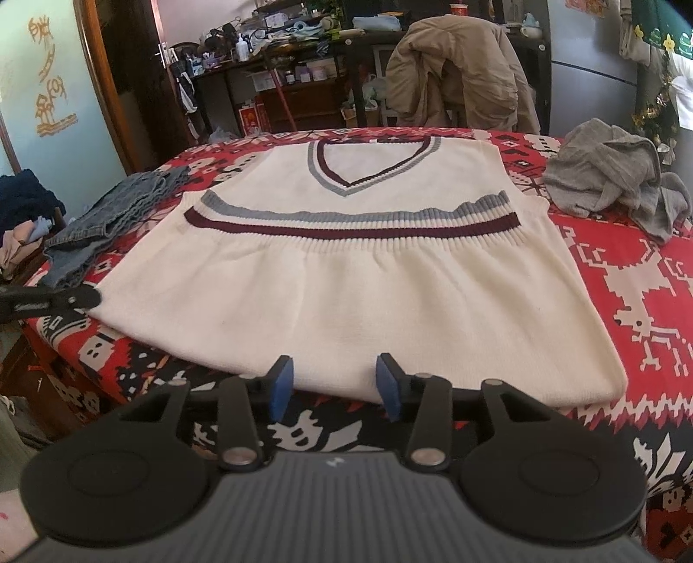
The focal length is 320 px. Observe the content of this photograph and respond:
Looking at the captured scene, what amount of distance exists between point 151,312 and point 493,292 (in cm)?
25.9

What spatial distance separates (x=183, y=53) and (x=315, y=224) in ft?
7.86

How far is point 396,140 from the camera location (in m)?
0.47

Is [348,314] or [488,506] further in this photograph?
[348,314]

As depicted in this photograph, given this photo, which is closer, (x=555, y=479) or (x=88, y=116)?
(x=555, y=479)

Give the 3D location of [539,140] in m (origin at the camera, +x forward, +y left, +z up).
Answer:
(0.428, -0.354, 0.247)

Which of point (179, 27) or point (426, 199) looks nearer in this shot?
point (426, 199)

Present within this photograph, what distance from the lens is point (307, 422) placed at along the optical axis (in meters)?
0.16

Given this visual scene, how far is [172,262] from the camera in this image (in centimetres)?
28.4

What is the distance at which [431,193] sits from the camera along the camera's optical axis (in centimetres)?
31.0

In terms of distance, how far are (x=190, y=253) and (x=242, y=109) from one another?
6.747 ft

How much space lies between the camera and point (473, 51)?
73.9 centimetres

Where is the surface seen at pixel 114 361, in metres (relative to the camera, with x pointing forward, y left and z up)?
(0.212, 0.177, -0.063)

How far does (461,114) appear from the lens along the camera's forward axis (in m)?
0.99

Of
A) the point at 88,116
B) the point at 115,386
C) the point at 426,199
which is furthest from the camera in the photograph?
the point at 88,116

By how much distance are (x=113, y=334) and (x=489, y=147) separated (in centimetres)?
49.6

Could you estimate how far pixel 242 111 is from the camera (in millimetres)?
1904

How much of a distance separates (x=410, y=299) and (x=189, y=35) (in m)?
2.75

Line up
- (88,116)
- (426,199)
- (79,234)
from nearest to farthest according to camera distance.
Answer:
(426,199) → (79,234) → (88,116)

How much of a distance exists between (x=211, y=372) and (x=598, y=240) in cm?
34.3

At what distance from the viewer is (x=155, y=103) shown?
1925 millimetres

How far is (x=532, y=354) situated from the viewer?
0.509ft

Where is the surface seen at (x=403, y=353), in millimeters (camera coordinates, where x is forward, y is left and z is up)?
(174, -39, -39)
